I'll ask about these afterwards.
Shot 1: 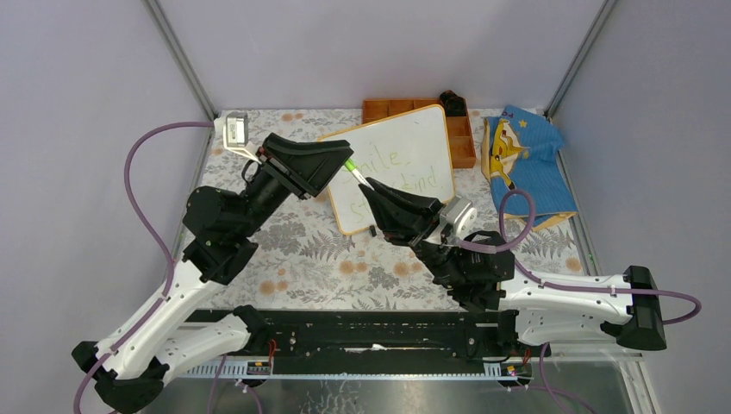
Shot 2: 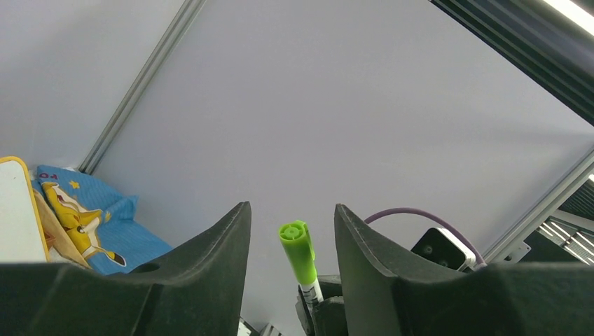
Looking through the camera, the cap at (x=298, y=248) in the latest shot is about 131 millimetres away.
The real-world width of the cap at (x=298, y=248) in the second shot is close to 12 millimetres.
